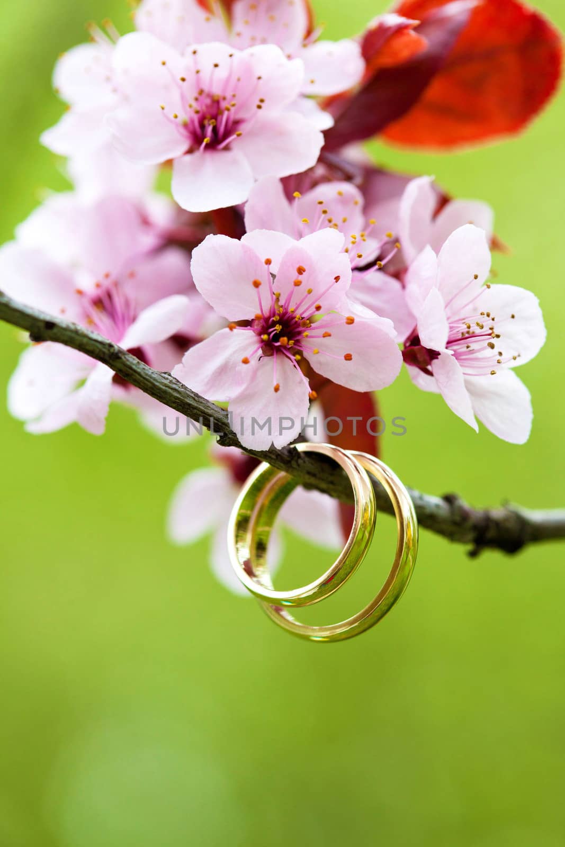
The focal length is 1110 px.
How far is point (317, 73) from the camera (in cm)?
17.5
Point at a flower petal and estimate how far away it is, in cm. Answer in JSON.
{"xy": [271, 405], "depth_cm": 15.0}
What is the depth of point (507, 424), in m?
0.159
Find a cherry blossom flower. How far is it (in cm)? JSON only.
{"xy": [282, 330], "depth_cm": 15.8}
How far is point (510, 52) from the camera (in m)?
0.199
